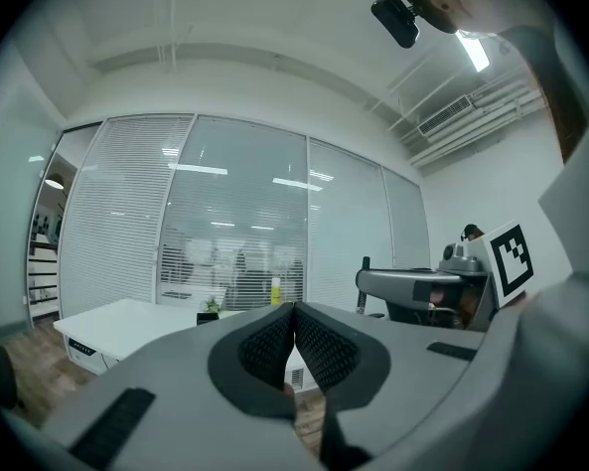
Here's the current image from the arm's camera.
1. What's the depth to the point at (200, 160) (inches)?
37.5 in
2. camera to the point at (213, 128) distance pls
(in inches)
40.0 in
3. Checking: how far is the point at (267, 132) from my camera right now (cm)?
119.8 cm
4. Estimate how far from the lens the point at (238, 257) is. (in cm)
97.3 cm
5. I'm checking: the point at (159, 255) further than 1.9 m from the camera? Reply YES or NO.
NO
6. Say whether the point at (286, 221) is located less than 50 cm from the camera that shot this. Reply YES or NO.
NO
